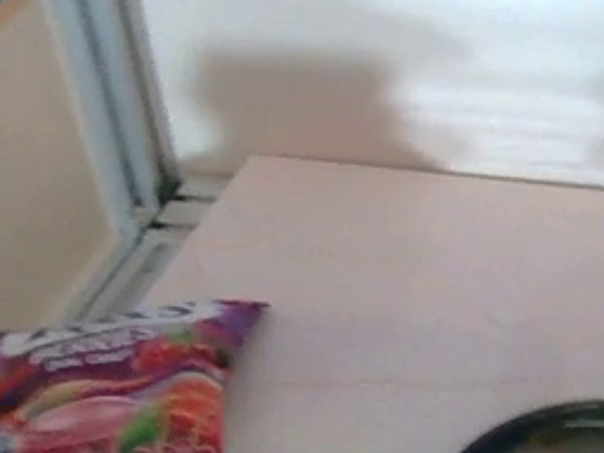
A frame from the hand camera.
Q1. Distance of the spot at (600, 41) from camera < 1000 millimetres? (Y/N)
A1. Y.

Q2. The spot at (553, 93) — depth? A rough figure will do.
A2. ~491 millimetres.

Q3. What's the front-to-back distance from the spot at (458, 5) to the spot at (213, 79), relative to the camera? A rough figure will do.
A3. ~78 millimetres.

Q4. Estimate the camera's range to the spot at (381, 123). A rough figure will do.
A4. ~537 millimetres.

